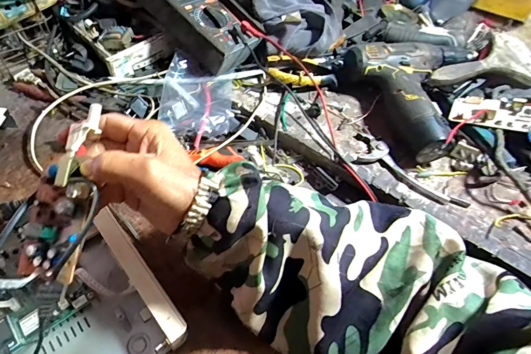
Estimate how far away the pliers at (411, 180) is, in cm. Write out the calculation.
Edges: (361, 153), (470, 206)
True span across the view ≈ 15.2 cm
Span in the image = √((470 - 361)² + (206 - 153)²) = 121 px
Focal length ≈ 340 px
Depth = focal length × true span / span in the image = 340 × 15.2 / 121 = 42.7 cm
